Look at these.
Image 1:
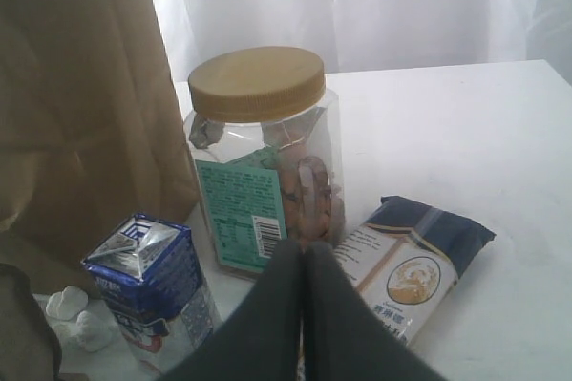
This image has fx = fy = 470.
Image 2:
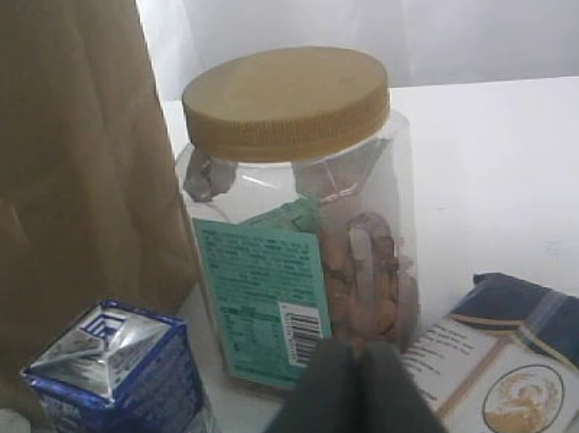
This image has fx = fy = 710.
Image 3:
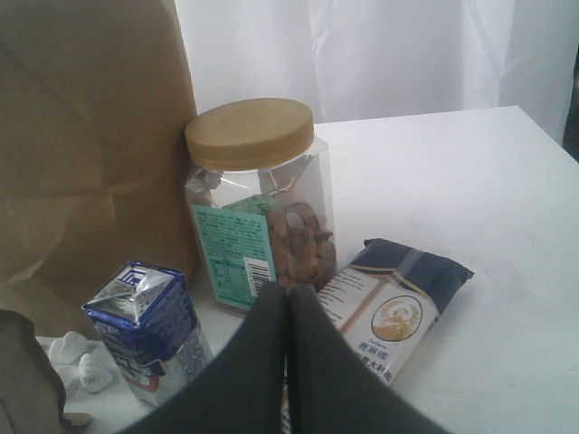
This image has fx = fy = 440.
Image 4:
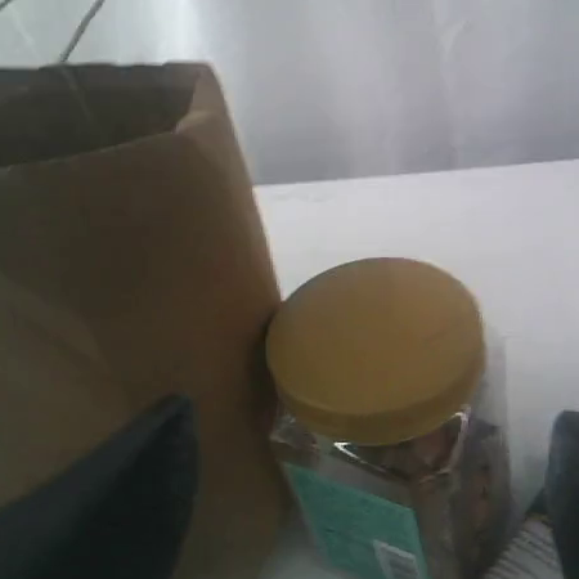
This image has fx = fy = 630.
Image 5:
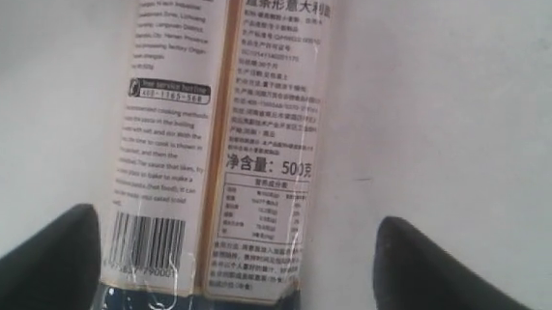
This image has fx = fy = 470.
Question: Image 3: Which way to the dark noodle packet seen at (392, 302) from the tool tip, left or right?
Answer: Right!

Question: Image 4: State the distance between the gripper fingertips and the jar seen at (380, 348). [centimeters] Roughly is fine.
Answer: About 15 cm from the jar seen at (380, 348).

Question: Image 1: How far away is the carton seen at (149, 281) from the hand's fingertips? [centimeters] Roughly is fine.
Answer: Around 16 cm to the carton seen at (149, 281).

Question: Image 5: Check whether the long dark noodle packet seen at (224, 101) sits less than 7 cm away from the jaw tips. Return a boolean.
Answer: False

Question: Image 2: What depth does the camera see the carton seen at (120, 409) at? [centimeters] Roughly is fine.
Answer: The camera is 26 cm from the carton seen at (120, 409).

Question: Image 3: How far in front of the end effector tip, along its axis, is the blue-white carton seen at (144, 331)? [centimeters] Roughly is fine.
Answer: About 11 cm.

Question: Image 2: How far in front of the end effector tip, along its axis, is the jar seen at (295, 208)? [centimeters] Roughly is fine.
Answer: The jar seen at (295, 208) is 20 cm ahead.

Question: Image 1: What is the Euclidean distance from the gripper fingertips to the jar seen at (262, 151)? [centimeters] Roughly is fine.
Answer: 21 cm away.

